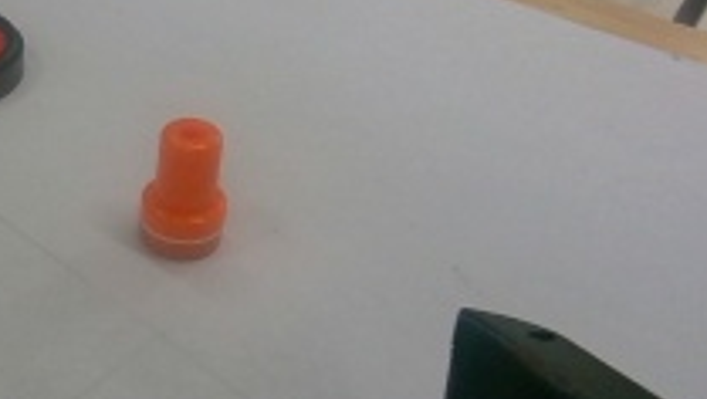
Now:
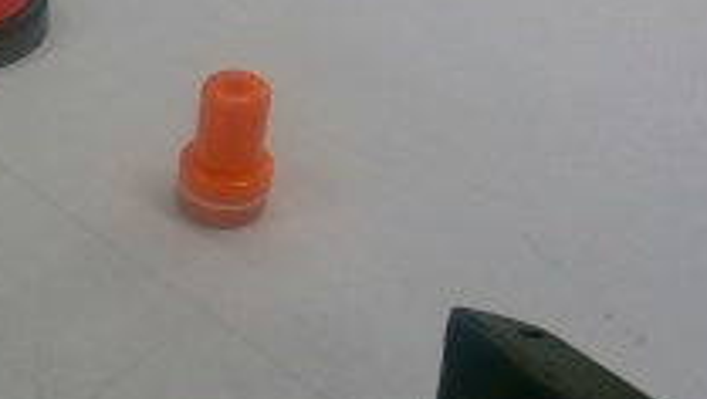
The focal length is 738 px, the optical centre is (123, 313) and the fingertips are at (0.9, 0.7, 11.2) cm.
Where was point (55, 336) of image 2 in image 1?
[25, 358]
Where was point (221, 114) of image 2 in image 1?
[179, 157]
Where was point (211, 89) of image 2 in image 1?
[169, 135]
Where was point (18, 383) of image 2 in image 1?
out of view
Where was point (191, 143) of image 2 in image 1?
[151, 183]
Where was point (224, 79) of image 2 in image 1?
[181, 126]
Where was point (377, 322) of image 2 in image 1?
[319, 347]
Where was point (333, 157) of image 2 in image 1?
[283, 196]
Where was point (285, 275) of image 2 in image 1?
[237, 304]
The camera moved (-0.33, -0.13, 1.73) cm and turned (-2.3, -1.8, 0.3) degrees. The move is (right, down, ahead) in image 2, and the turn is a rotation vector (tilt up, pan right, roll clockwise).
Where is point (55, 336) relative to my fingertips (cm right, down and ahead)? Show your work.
Same point in image 1: (25, 358)
Lens distortion: small
With the camera's turn undone = (25, 358) rotated by (2.3, 1.8, -0.3) degrees = (49, 329)
Parallax in y = 329 − 336 = -7 px, too small to triangulate
Estimated depth ≈ 18.0 cm
Right of the camera = (x − centre x) × depth / focal length = (55 − 123) × 18.0 / 738 = -1.7 cm
Down from the camera = (y − centre y) × depth / focal length = (336 − 313) × 18.0 / 738 = 0.6 cm
Offset = (right, down, depth) − fingertips = (-1.7, 0.6, 18.0) − (0.9, 0.7, 11.2) = (-2.6, -0.1, 6.8) cm
Is that point where the fingertips would close? no
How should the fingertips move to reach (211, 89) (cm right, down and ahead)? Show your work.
Same point in image 1: (169, 135)
Lens distortion: small
With the camera's turn undone = (169, 135) rotated by (2.3, 1.8, -0.3) degrees = (192, 103)
Parallax in x = 192 − 211 = -19 px
Pixels from centre = 192 − 123 = 69 px
Depth = (focal length × move right − pixels from centre × move ahead) / parallax = (738 × (-0.33) − 69 × 1.73) / (-19) = (-243.54 − 119.37) / (-19) = -362.91 / (-19) = 19.1 cm
Right of the camera = (x − centre x) × depth / focal length = (211 − 123) × 19.1 / 738 = 2.3 cm
Down from the camera = (y − centre y) × depth / focal length = (89 − 313) × 19.1 / 738 = -5.8 cm
Offset = (right, down, depth) − fingertips = (2.3, -5.8, 19.1) − (0.9, 0.7, 11.2) = (1.4, -6.5, 7.9) cm
Is that point where the fingertips would close? no
